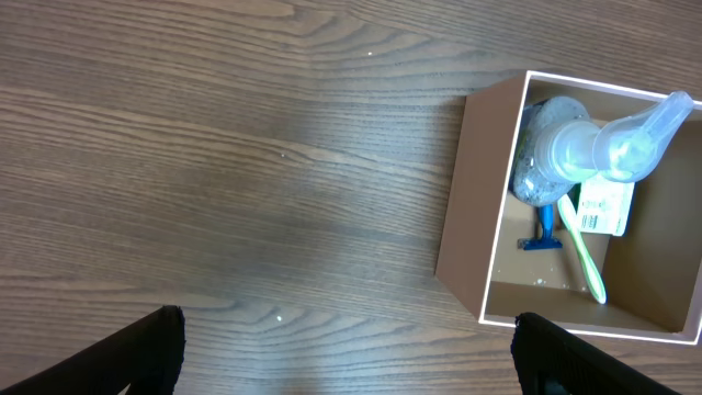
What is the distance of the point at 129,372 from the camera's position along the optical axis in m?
0.07

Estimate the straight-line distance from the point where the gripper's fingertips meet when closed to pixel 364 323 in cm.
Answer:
28.2

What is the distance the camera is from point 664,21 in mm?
355

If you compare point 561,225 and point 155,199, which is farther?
point 561,225

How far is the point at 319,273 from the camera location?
351mm

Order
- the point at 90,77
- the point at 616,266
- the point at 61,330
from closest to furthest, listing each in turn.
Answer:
the point at 90,77
the point at 61,330
the point at 616,266

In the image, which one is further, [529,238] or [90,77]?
[529,238]

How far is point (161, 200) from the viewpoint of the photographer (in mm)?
328

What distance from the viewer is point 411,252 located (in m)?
0.36

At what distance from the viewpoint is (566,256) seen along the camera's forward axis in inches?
14.67

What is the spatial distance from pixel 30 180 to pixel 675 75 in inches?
24.88

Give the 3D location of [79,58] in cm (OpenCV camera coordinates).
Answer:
(-23.9, -12.3, 30.8)

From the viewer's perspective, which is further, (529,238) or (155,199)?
(529,238)

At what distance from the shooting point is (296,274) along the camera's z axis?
0.35 m

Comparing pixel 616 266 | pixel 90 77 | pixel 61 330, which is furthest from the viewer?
pixel 616 266

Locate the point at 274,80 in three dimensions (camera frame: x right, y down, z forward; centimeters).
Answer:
(-7.1, -10.8, 32.6)

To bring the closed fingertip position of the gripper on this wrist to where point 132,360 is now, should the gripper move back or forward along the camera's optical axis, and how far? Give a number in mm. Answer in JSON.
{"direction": "back", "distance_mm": 23}

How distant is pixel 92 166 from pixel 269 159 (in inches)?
6.22

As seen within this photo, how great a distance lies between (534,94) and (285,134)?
0.21 meters

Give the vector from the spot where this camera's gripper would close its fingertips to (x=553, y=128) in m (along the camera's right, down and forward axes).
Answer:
(0.133, -0.080, 0.137)

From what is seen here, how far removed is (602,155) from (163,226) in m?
0.34

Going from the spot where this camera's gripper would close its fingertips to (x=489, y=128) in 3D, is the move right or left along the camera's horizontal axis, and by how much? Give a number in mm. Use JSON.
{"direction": "right", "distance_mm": 111}

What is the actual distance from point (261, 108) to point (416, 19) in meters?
0.17

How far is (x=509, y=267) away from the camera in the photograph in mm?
368

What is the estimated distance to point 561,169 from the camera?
0.751 feet

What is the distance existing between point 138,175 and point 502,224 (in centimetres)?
35.4

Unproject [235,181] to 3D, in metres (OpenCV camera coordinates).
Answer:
(-0.109, -0.016, 0.333)
